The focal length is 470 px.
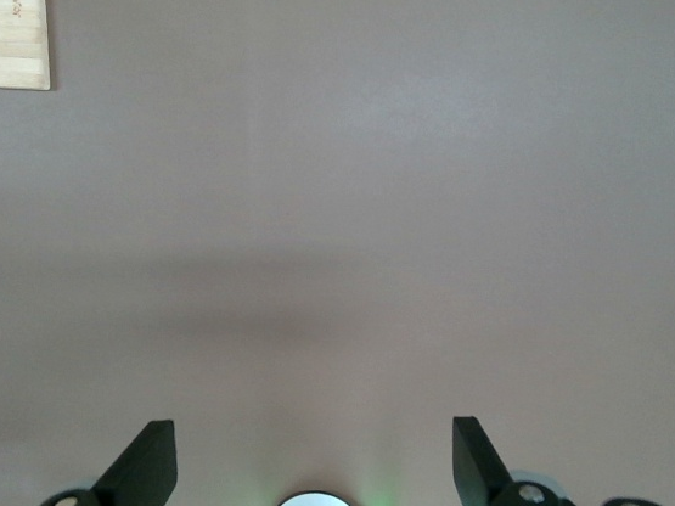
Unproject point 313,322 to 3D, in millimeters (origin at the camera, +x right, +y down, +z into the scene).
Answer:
(-34, 99, 668)

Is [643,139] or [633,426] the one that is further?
[633,426]

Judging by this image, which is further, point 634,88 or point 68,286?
point 68,286

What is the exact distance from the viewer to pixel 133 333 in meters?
0.678

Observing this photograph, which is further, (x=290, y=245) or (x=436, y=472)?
(x=436, y=472)

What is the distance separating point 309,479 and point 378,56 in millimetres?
615

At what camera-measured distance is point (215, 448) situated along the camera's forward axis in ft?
2.318

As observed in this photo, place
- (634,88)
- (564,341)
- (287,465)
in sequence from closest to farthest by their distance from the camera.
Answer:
1. (634,88)
2. (564,341)
3. (287,465)

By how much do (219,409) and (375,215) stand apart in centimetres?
36.4

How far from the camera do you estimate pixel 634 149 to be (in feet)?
2.013

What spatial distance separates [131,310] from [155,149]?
0.230 metres

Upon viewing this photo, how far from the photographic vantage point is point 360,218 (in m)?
0.640

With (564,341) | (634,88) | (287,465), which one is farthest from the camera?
(287,465)

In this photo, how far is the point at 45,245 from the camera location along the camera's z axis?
65.8cm

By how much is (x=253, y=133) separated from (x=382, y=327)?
0.319 m

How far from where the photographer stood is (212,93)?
2.021 feet

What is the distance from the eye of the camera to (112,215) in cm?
64.8

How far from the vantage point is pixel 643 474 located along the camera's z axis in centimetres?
69.6

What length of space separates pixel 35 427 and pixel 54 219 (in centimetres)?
32.0

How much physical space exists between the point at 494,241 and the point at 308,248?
10.05 inches

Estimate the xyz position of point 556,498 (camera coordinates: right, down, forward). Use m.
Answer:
(0.047, 0.053, 0.100)

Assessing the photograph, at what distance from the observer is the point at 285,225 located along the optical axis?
25.37 inches

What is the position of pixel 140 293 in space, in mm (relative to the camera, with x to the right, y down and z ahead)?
(-278, 58, 667)
